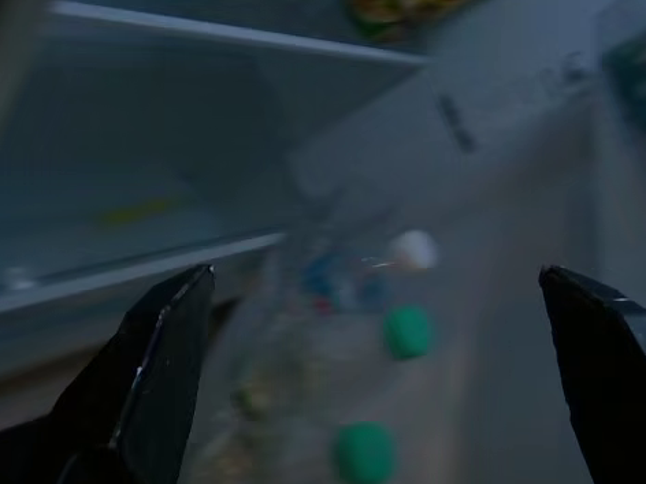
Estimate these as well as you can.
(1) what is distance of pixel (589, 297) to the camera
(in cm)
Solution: 8.6 centimeters
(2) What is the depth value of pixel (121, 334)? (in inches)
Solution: 3.2 inches
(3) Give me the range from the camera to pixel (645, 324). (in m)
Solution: 0.078 meters
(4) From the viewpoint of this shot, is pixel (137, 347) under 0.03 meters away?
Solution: Nope
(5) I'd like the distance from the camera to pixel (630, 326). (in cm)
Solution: 7.7 centimeters
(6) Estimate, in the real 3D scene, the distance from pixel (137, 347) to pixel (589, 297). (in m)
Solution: 0.068 meters
